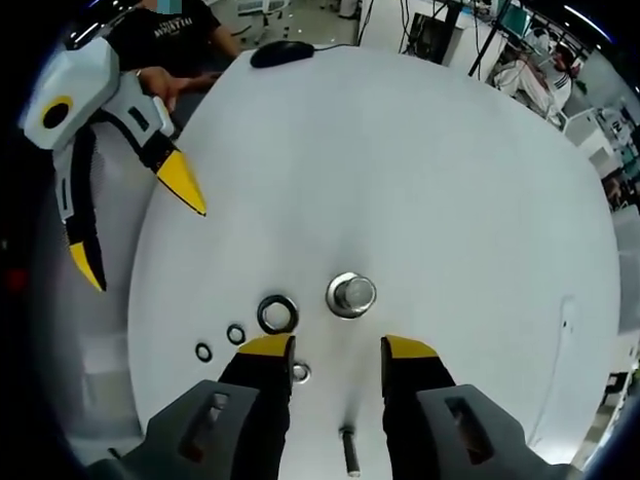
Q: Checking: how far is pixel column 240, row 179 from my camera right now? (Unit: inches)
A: 8.2 in.
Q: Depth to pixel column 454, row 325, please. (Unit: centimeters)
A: 16.1 cm.
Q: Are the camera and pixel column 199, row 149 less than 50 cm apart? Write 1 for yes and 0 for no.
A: 1
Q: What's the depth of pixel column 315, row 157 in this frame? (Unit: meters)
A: 0.211 m.
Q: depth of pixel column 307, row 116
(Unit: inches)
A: 9.0 in.
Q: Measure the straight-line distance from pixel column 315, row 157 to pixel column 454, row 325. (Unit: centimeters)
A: 21.2 cm.
